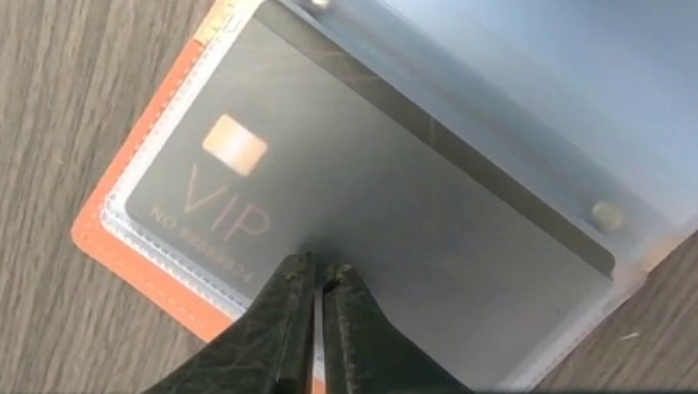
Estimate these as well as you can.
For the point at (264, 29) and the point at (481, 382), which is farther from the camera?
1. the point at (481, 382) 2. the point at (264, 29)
1. the point at (481, 382)
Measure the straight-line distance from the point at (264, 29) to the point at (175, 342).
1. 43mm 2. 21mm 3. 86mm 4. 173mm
3. 86mm
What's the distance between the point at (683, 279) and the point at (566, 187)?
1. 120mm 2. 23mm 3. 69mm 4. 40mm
4. 40mm
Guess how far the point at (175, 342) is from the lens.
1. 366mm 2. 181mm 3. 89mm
2. 181mm
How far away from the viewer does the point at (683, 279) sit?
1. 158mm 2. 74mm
1. 158mm
